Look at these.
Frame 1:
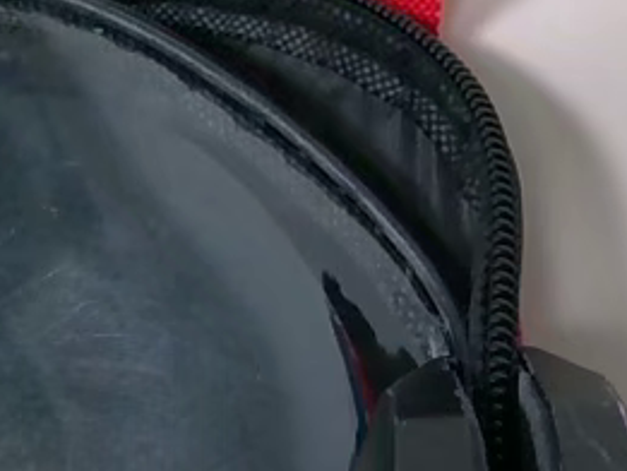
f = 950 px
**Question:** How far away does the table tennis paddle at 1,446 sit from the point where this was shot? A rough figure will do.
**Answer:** 12cm

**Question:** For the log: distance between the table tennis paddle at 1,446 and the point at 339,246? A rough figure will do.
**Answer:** 5cm

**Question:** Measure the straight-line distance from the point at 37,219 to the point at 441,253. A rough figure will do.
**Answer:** 6cm

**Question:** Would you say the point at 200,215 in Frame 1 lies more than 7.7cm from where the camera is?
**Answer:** yes

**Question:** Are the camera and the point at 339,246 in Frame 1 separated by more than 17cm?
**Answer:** no

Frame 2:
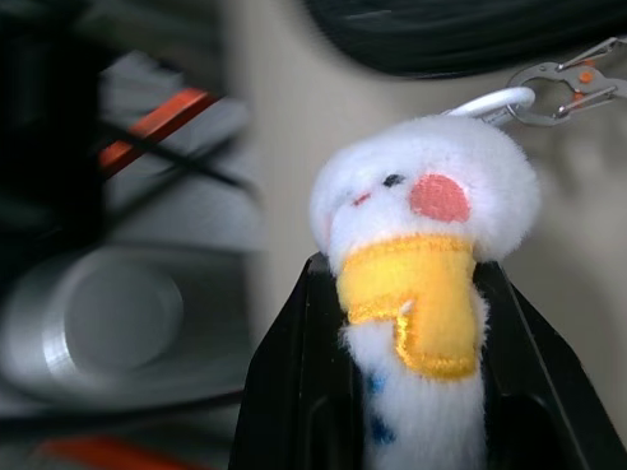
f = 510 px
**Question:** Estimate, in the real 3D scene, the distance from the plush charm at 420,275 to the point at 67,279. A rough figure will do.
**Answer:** 25cm

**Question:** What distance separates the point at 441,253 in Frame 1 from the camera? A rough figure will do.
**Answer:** 10cm

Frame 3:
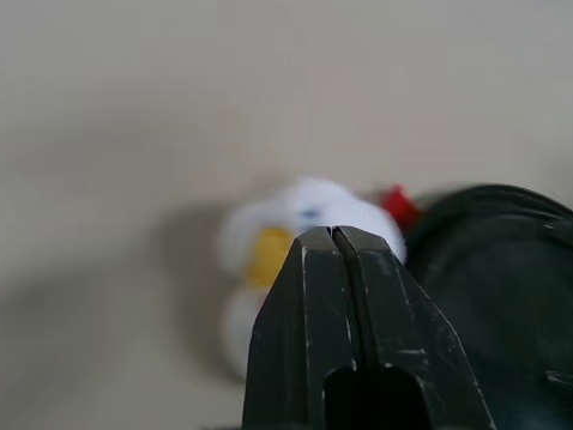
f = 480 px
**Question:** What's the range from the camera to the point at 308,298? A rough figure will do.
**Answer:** 7cm

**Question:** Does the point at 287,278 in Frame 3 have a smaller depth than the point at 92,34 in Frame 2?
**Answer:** yes

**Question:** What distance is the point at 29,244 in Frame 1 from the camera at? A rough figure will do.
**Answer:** 13cm

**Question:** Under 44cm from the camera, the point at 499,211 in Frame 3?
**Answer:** yes

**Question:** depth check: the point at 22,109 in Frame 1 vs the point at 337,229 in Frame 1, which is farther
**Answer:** the point at 22,109 in Frame 1

